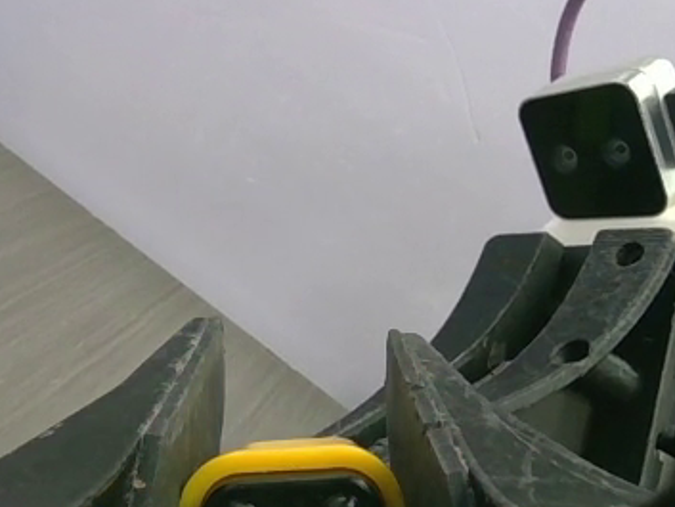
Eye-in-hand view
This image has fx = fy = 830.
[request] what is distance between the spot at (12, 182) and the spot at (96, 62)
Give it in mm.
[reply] roughly 159 mm
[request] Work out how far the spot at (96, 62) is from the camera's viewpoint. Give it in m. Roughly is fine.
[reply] Close to 0.89 m.
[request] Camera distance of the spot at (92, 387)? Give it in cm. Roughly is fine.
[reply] Around 70 cm.
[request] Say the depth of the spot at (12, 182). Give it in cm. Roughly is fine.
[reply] Depth: 88 cm.
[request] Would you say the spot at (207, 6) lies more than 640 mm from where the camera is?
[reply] yes
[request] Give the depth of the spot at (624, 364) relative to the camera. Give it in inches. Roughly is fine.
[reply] I'd say 8 in.
